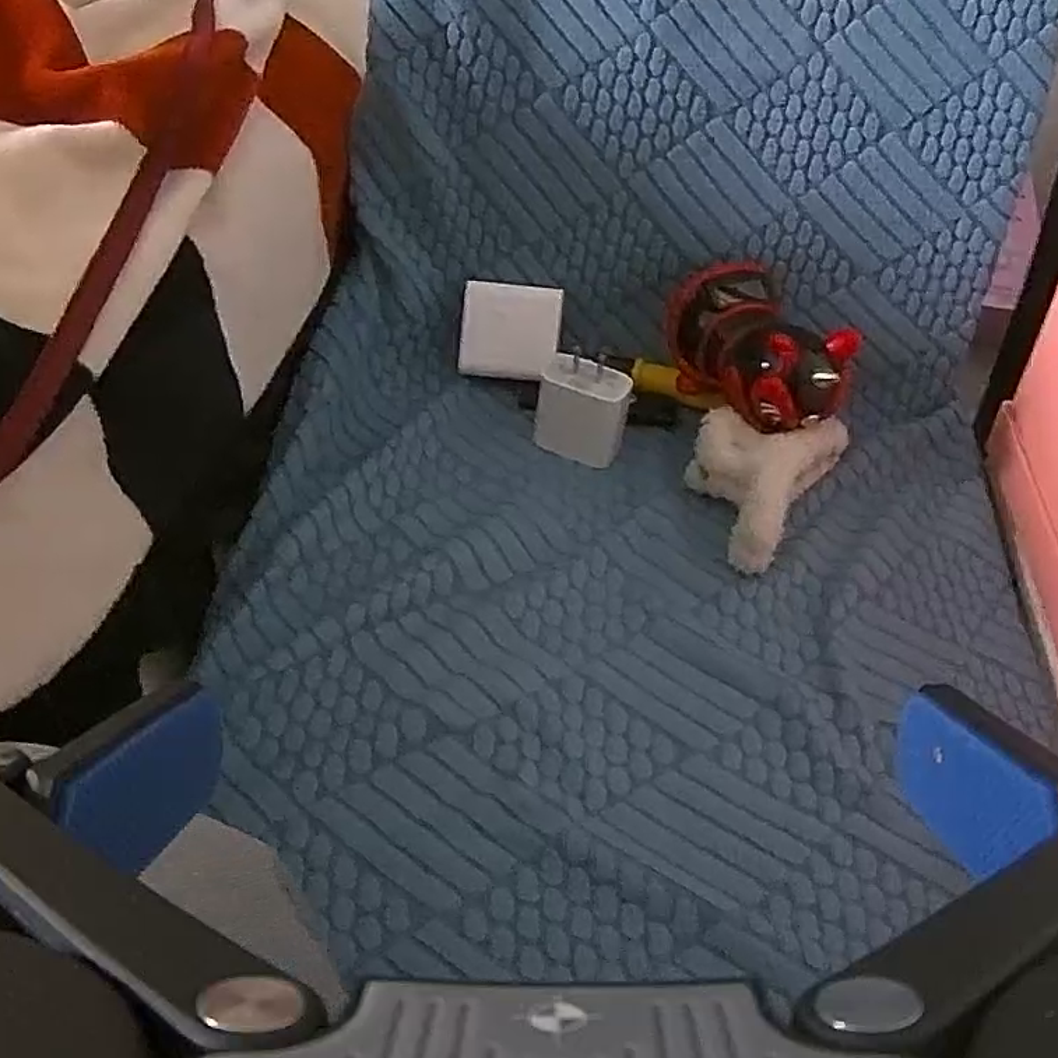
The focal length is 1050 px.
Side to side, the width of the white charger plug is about 4.6 cm.
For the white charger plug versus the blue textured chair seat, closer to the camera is the blue textured chair seat.
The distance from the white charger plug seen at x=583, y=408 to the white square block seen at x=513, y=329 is 7.0 cm.
